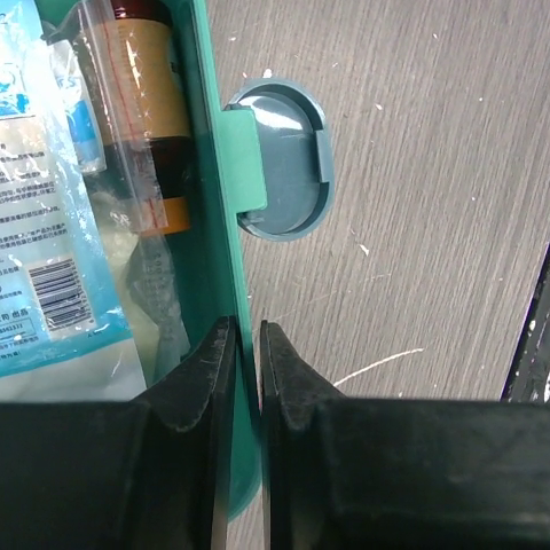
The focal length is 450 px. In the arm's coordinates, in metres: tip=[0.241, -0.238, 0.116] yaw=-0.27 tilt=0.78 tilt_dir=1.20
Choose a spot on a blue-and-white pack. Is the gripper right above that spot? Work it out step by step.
Blue-and-white pack: pixel (4, 298)
Where the gripper would land: (227, 288)
Error right in the image ≈ -0.085 m
Error up in the image ≈ 0.007 m (measured in the arm's xy plane; from this camera angle, the point appears below the landing spot)
Image right, in the arm's axes = (cos(yaw), sin(yaw)) = (cos(-0.27), sin(-0.27)) = (0.964, -0.267)
Image up, in the arm's axes = (-sin(yaw), cos(yaw)) = (0.267, 0.964)
Move = error right * image right + error up * image up = -0.085 * (0.964, -0.267) + 0.007 * (0.267, 0.964) = (-0.080, 0.029) m
New position = tip + move = (0.241, -0.238) + (-0.080, 0.029) = (0.161, -0.209) m
Length of the move = sqrt((-0.080)^2 + 0.029^2) = 0.085 m
Lined up (within 0.02 m)? 0.085 >= 0.02, so no
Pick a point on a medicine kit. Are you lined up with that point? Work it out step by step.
Medicine kit: pixel (75, 180)
Where the gripper would land: (227, 288)
Error right in the image ≈ -0.058 m
Error up in the image ≈ 0.049 m
Image right, in the arm's axes = (cos(yaw), sin(yaw)) = (cos(-0.27), sin(-0.27)) = (0.964, -0.267)
Image up, in the arm's axes = (-sin(yaw), cos(yaw)) = (0.267, 0.964)
Move = error right * image right + error up * image up = -0.058 * (0.964, -0.267) + 0.049 * (0.267, 0.964) = (-0.043, 0.063) m
New position = tip + move = (0.241, -0.238) + (-0.043, 0.063) = (0.198, -0.175) m
Length of the move = sqrt((-0.043)^2 + 0.063^2) = 0.076 m
Lined up (within 0.02 m)? 0.076 >= 0.02, so no
